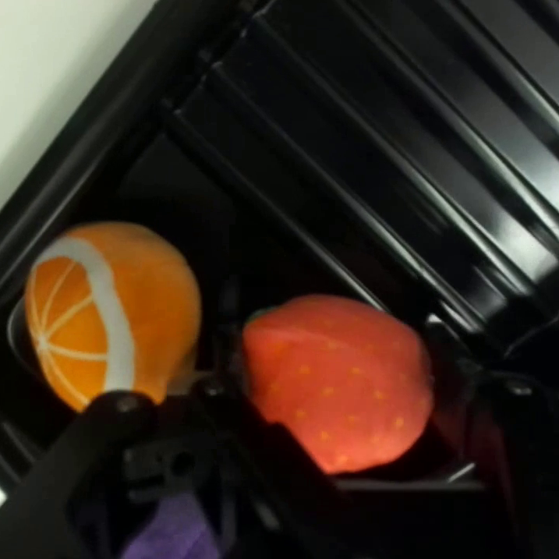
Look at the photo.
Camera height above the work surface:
0.173 m
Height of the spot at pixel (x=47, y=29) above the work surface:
0.000 m
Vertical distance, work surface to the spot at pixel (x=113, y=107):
0.029 m
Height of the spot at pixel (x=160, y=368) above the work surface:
0.050 m
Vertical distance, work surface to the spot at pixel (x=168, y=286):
0.041 m
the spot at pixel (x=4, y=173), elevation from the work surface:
0.000 m
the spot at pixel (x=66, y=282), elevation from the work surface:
0.045 m
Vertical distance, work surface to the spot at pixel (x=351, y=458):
0.046 m
